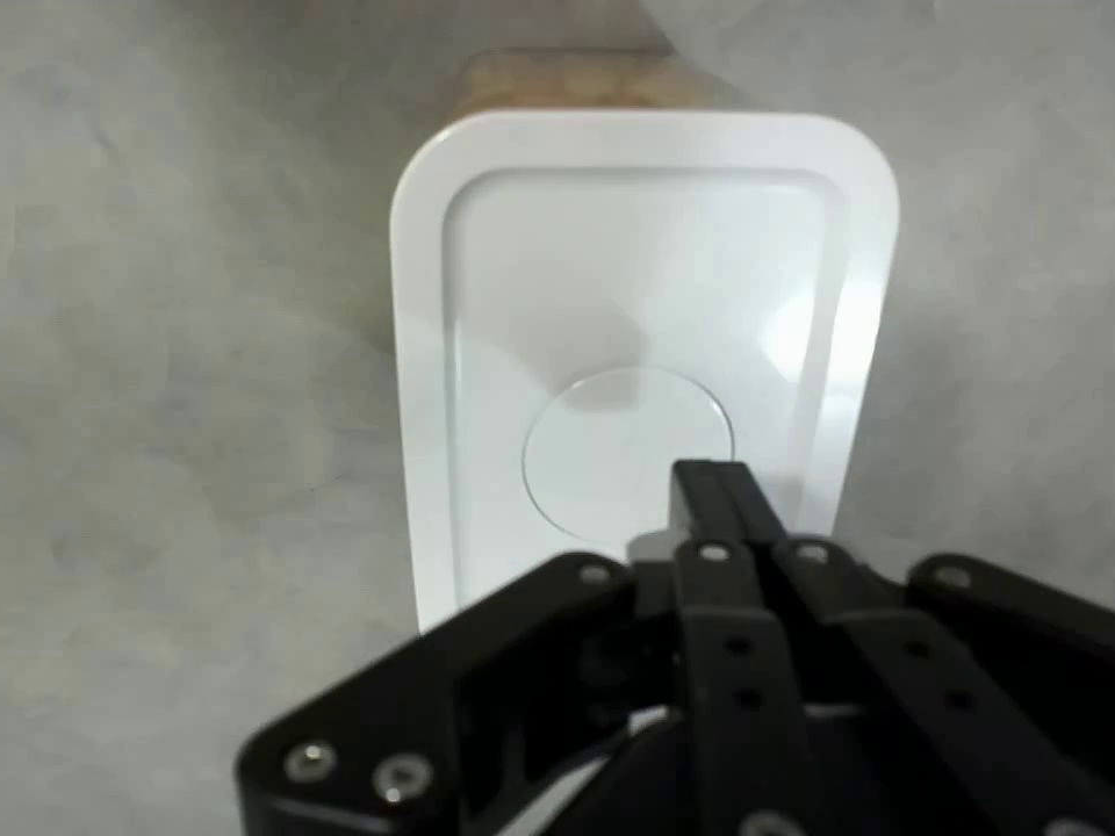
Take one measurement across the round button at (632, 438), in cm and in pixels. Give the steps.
Actual span ≈ 4.9 cm
Edge pixels: (552, 522), (689, 380)
Span in the image = √((689 − 552)² + (522 − 380)²) = 197 px
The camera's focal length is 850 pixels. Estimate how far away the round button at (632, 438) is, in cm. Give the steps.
Distance = focal length × actual span / span in the image = 850 × 4.9 / 197 = 21.1 cm
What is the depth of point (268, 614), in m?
0.43
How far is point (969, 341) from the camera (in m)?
0.38
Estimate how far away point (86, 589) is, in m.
0.42
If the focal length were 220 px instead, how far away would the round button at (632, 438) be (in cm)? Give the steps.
Distance = focal length × actual span / span in the image = 220 × 4.9 / 197 = 5.5 cm
